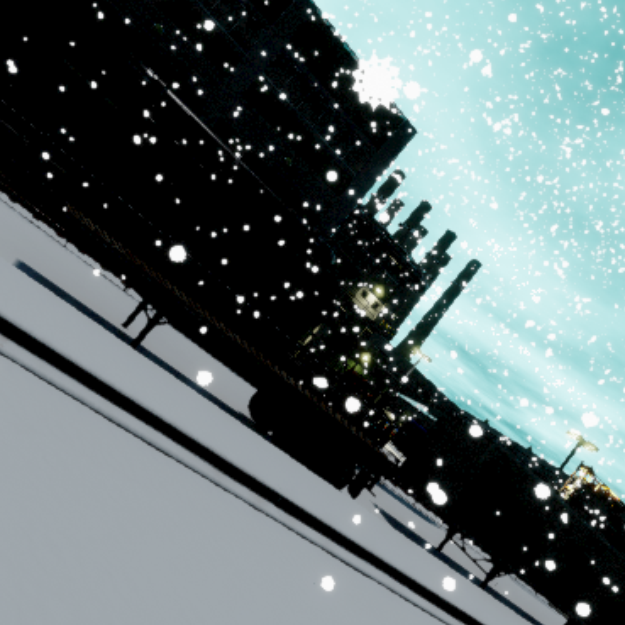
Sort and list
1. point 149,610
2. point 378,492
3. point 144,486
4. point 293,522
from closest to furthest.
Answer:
point 149,610 → point 144,486 → point 293,522 → point 378,492

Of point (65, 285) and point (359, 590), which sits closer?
point (359, 590)

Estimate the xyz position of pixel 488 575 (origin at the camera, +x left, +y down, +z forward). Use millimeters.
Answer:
(-5550, 8283, 17090)

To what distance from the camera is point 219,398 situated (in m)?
14.3

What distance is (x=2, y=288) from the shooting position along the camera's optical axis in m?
7.14

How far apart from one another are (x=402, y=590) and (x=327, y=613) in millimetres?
3615

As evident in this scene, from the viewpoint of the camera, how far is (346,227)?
46.5 metres

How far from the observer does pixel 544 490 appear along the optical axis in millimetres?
5279

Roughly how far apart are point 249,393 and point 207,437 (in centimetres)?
969

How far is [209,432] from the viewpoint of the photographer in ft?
27.5

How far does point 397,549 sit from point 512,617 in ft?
19.1

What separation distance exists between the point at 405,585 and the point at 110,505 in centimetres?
676

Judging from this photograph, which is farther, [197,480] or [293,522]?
[293,522]

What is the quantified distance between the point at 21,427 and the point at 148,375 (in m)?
3.91

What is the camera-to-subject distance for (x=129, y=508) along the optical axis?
4978 mm

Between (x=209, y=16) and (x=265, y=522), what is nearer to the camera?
(x=265, y=522)

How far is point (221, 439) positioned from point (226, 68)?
21.3 m

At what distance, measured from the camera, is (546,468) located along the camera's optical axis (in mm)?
66397

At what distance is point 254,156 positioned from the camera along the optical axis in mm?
26430

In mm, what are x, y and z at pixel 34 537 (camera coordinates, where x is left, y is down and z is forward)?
(1876, 1521, 3652)

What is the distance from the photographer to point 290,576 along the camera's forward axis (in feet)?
21.0

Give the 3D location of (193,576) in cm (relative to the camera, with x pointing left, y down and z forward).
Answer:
(104, 231, 473)

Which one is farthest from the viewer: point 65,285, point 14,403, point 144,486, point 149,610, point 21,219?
point 21,219
